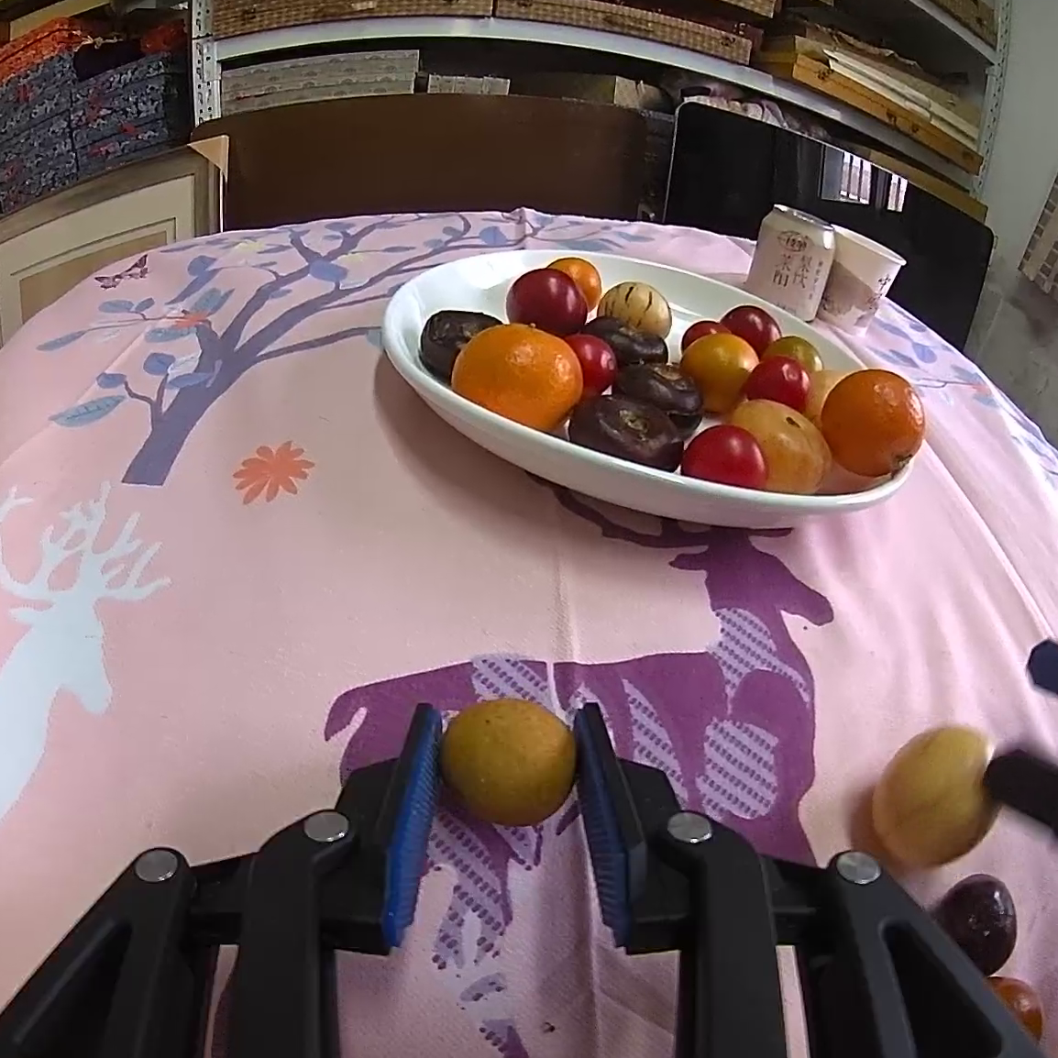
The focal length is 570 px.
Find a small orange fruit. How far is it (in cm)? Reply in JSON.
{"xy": [515, 369], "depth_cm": 18.2}
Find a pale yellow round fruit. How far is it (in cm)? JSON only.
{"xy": [505, 750], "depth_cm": 10.6}
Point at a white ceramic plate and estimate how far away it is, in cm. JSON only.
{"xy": [475, 282], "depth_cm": 28.1}
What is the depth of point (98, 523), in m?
0.179
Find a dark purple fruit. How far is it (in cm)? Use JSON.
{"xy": [622, 427], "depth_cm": 18.4}
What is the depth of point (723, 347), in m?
0.224
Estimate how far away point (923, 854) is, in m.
0.101
